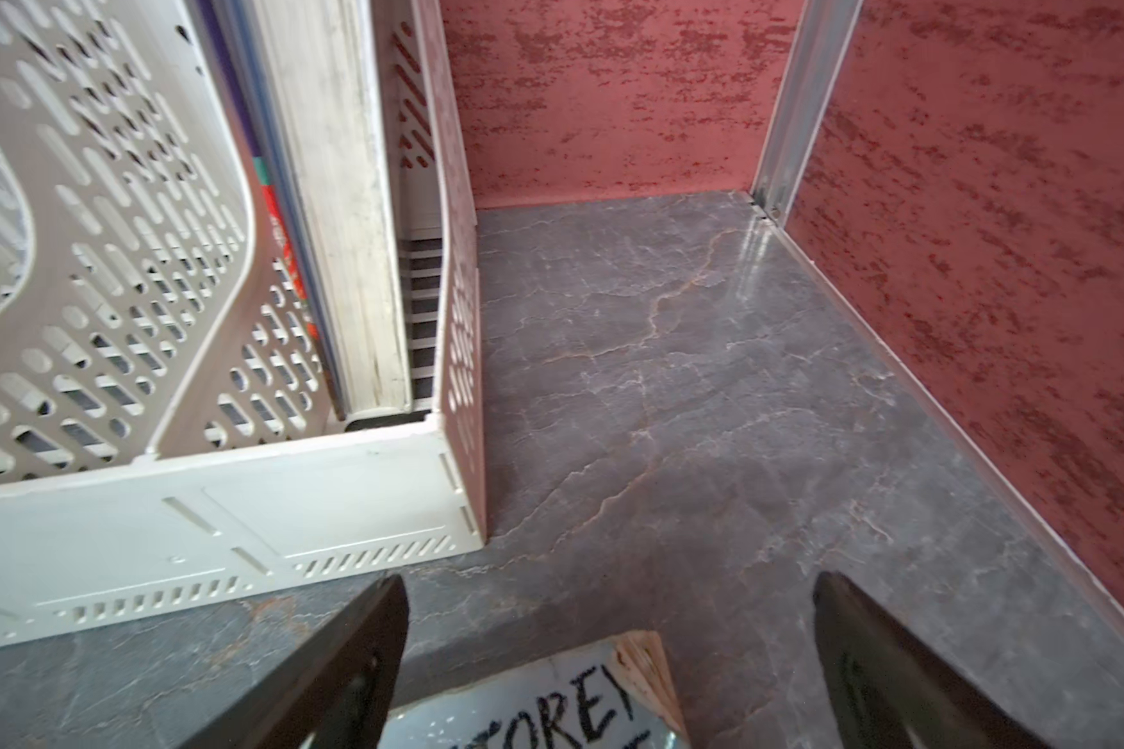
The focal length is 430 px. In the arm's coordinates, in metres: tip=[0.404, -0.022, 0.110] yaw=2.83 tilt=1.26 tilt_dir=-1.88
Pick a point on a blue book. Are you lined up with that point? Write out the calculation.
Blue book: pixel (548, 706)
Where the gripper would land if it went straight down: (602, 672)
Gap right in the picture ≈ -0.017 m
Gap up in the picture ≈ -0.007 m
Picture right, in the arm's axes = (cos(yaw), sin(yaw)) = (cos(2.83), sin(2.83)) = (-0.952, 0.307)
Picture up, in the arm's axes = (-sin(yaw), cos(yaw)) = (-0.307, -0.952)
Move = gap right × picture right + gap up × picture up = -0.017 × (-0.952, 0.307) + (-0.007) × (-0.307, -0.952) = (0.018, 0.001) m
New position = tip + move = (0.404, -0.022) + (0.018, 0.001) = (0.422, -0.021) m
Distance to move = √(0.018² + 0.001²) = 0.018 m
Lined up (within 0.02 m)? 0.018 < 0.02, so yes
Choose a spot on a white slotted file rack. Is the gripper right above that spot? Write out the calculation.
White slotted file rack: pixel (214, 514)
Where the gripper would land if it went straight down: (602, 672)
Gap right in the picture ≈ -0.126 m
Gap up in the picture ≈ 0.033 m
Picture right, in the arm's axes = (cos(yaw), sin(yaw)) = (cos(2.83), sin(2.83)) = (-0.952, 0.307)
Picture up, in the arm's axes = (-sin(yaw), cos(yaw)) = (-0.307, -0.952)
Move = gap right × picture right + gap up × picture up = -0.126 × (-0.952, 0.307) + 0.033 × (-0.307, -0.952) = (0.110, -0.070) m
New position = tip + move = (0.404, -0.022) + (0.110, -0.070) = (0.514, -0.092) m
Distance to move = √(0.110² + (-0.070)²) = 0.130 m
Lined up (within 0.02 m)? 0.130 ≥ 0.02, so no
